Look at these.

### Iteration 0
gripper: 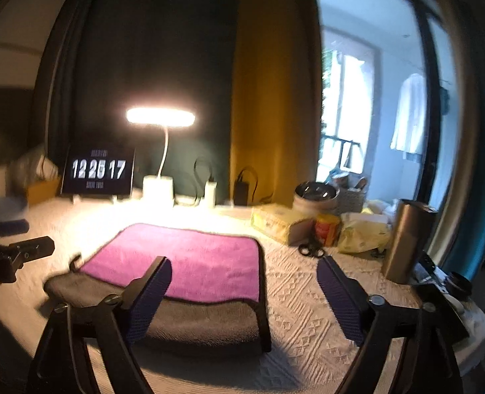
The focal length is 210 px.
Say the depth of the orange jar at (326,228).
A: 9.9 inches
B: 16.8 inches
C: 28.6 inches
B
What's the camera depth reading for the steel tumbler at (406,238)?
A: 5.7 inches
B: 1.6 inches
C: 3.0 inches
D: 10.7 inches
D
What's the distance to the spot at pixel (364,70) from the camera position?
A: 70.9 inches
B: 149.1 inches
A
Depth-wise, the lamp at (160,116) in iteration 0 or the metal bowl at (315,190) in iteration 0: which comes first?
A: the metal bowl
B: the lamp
B

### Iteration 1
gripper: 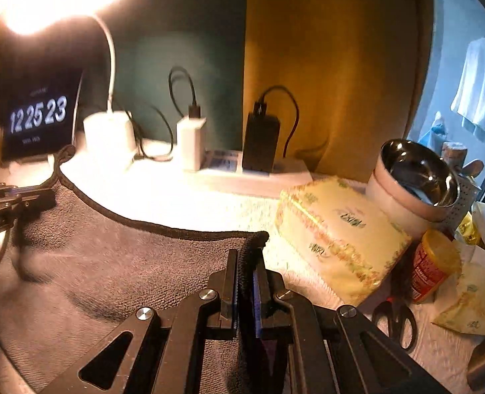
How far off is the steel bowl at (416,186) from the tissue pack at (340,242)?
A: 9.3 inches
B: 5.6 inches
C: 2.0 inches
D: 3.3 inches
B
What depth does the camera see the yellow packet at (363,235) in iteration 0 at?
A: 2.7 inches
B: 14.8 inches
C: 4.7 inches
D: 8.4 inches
B
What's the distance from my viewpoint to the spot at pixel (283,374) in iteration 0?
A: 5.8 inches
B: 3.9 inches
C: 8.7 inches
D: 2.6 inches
A
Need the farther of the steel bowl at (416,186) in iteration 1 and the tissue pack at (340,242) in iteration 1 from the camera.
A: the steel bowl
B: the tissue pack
A
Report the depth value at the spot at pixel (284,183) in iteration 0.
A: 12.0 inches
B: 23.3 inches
B
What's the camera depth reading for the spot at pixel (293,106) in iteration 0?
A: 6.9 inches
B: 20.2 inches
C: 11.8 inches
B
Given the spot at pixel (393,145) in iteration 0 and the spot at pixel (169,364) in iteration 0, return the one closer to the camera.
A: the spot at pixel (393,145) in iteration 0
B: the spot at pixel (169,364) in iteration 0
B
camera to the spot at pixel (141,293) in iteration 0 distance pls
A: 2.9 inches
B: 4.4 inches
A
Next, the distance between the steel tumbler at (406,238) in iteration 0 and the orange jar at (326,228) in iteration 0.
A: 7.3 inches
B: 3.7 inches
A
